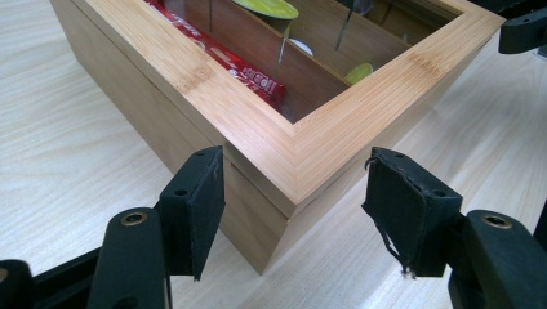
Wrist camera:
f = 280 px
Nearer to camera: the spot at pixel 310,139, or the spot at pixel 523,178?
the spot at pixel 310,139
Judging by depth only, is the spot at pixel 169,164 nearer to the viewer than the box at 284,160? Reply YES or NO.
NO
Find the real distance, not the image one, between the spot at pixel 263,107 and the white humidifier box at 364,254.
I can't spot any white humidifier box.
Please give distance of the spot at pixel 114,159 from the spot at pixel 301,133.
around 13.9 centimeters
